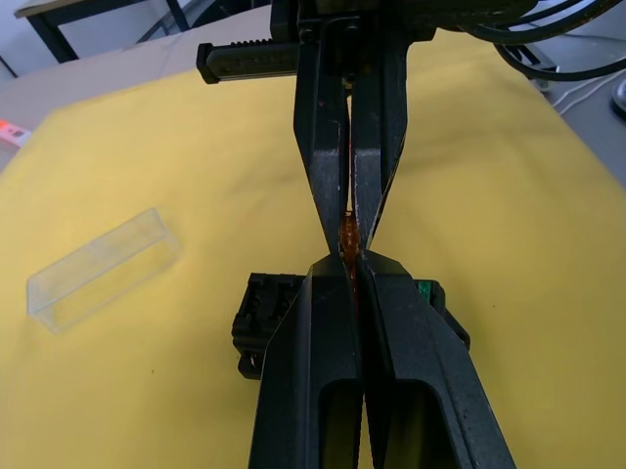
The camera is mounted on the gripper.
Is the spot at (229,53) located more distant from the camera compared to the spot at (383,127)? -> yes
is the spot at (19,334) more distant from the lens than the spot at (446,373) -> yes
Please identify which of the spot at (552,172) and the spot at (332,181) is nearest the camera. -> spot at (332,181)
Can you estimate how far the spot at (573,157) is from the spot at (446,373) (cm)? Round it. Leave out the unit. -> 23
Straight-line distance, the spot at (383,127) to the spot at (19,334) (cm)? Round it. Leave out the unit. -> 26
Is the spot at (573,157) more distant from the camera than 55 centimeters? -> no
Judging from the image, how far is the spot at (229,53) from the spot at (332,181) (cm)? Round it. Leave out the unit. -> 8
